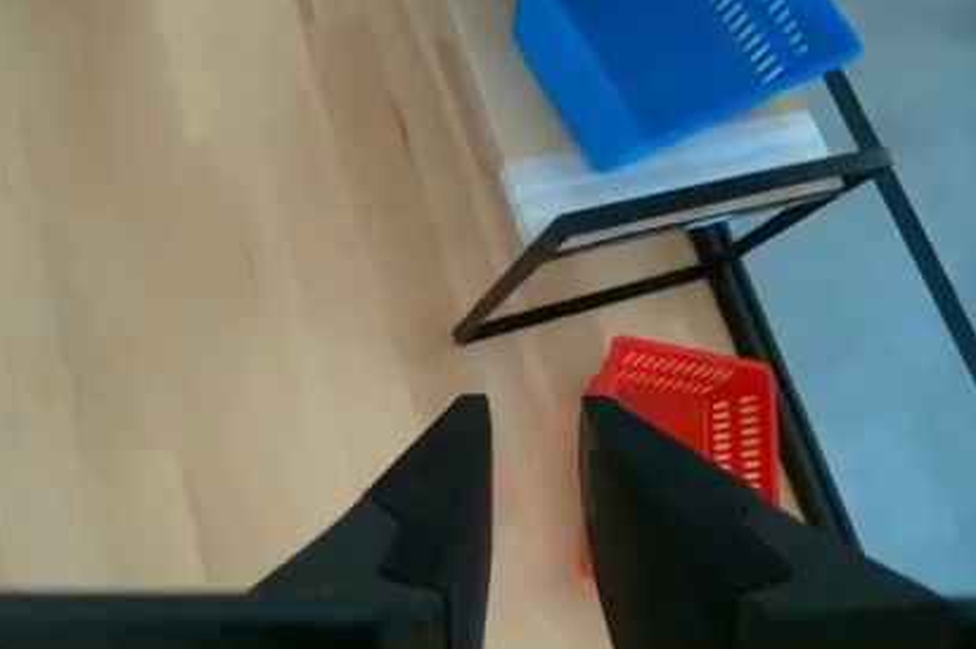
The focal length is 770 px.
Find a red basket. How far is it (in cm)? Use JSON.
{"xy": [697, 392], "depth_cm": 52.1}
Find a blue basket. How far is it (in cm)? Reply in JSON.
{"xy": [681, 20], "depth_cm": 42.8}
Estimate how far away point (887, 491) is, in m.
1.533
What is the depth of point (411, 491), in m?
0.074
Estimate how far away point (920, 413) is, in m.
1.615
